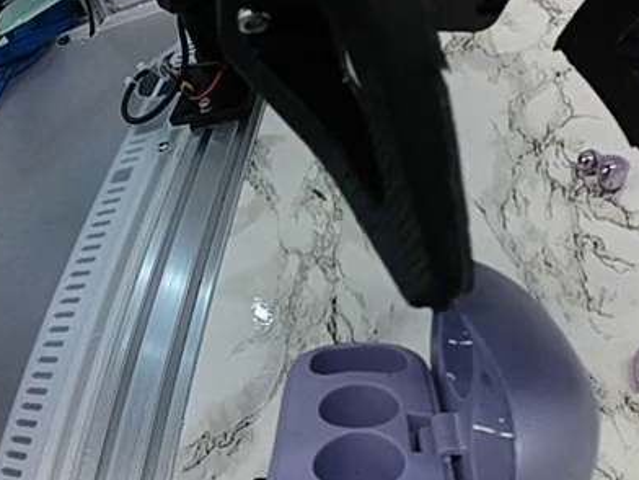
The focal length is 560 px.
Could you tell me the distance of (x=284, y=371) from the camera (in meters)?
0.267

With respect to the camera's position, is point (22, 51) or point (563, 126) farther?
point (22, 51)

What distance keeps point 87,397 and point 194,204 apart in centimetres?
14.5

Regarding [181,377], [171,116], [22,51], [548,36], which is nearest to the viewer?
[181,377]

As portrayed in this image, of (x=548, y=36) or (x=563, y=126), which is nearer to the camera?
(x=563, y=126)

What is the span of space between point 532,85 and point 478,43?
0.230 ft

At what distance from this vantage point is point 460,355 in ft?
0.269

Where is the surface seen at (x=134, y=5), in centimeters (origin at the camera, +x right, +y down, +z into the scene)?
(-24.7, -30.3, 66.9)

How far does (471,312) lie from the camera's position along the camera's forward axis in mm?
79

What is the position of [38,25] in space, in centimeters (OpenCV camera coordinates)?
(-40.4, -29.8, 69.3)

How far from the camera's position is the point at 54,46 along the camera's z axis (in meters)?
0.682

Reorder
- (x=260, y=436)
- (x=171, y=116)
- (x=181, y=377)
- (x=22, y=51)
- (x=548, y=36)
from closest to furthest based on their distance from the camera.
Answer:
(x=260, y=436)
(x=181, y=377)
(x=548, y=36)
(x=171, y=116)
(x=22, y=51)

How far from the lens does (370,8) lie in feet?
0.217

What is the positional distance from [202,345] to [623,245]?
22.3 cm

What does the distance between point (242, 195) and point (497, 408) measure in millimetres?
306

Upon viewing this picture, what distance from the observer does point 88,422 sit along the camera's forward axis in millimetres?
281

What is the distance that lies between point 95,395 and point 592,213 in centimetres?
28.8

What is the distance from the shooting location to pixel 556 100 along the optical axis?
334 millimetres

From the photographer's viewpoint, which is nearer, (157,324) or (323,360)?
(323,360)

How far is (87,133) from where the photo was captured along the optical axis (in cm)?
48.3

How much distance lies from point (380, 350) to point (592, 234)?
0.203 metres

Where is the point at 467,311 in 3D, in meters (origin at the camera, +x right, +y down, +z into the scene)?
(0.021, 0.010, 0.079)

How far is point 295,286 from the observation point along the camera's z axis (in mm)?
298
